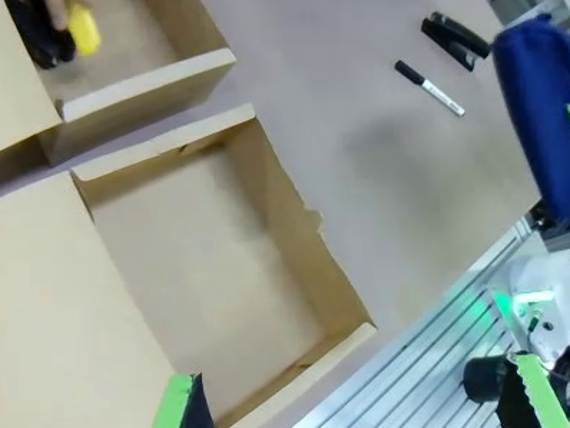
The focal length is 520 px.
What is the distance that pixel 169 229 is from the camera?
0.488 meters

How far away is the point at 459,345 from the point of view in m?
0.827

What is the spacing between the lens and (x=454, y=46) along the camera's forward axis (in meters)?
0.807

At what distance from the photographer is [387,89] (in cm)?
70.6

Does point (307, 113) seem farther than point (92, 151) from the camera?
Yes

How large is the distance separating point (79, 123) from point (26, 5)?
0.149 m

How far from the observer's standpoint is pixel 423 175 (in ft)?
2.258

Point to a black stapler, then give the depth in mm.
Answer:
[35, 23], 423 mm

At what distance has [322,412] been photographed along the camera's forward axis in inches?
26.23

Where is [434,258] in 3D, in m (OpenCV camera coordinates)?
(0.193, 0.057, 0.652)

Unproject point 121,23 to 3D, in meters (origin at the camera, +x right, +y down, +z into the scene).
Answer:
(-0.180, -0.208, 0.524)

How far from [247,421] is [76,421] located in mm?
131

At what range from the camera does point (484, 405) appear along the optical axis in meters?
0.818

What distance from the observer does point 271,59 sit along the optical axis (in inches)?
24.35

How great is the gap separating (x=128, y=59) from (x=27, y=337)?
0.313m

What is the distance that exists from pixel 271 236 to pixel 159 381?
0.221 metres

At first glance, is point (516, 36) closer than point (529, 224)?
Yes

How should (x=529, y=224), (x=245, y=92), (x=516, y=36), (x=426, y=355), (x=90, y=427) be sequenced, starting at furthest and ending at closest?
(x=529, y=224) → (x=426, y=355) → (x=245, y=92) → (x=516, y=36) → (x=90, y=427)
